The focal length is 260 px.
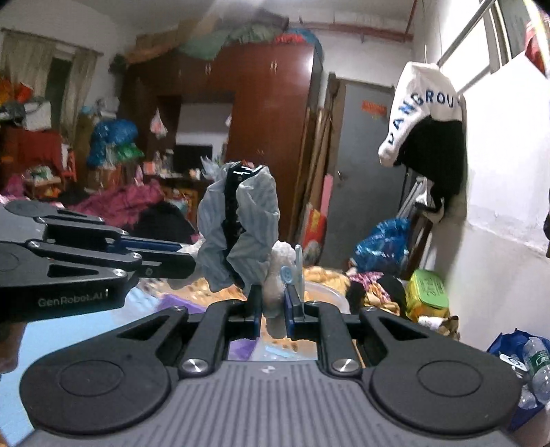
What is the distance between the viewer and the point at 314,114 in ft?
8.072

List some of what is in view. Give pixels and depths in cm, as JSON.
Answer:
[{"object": "striped cloth", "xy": [254, 226], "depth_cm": 13.3}]

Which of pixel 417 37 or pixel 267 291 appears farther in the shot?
pixel 417 37

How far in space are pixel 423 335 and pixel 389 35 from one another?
3302mm

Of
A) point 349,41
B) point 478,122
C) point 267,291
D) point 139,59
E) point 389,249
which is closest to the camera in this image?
point 267,291

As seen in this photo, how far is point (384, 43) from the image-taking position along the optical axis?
2.224 metres

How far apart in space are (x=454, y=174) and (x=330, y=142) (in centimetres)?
176.3

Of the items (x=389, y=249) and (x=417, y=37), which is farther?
(x=417, y=37)

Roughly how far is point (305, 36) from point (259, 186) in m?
2.884

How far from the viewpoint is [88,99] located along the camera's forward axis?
2608 millimetres

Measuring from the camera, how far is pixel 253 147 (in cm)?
243.6

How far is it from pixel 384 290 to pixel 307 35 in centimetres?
262.3

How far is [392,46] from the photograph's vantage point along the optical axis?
220.0cm

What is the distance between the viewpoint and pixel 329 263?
272.3 cm

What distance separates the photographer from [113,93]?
2.952 m

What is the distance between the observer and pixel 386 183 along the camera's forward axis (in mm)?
2427

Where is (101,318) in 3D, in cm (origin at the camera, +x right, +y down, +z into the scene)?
(-28.5, 14.9, 34.2)

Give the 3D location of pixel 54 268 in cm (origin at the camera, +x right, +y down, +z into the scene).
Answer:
(-10.0, 1.8, 8.5)
